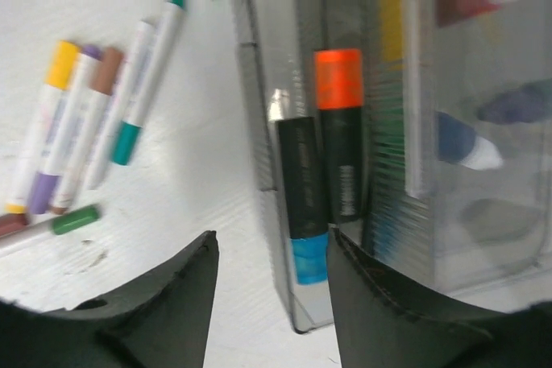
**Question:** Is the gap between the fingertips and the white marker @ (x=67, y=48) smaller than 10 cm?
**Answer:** No

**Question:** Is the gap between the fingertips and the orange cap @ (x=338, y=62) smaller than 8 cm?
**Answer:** No

